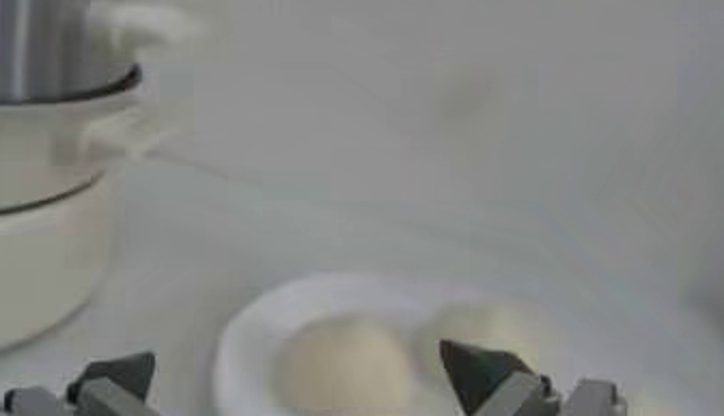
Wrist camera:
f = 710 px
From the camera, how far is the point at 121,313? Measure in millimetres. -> 473 mm
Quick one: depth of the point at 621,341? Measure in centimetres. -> 65.9 cm
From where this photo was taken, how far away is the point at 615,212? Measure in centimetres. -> 71.9 cm
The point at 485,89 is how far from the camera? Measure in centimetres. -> 70.2 cm
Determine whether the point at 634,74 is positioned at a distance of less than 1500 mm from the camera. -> yes
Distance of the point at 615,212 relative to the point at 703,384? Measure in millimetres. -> 175 mm
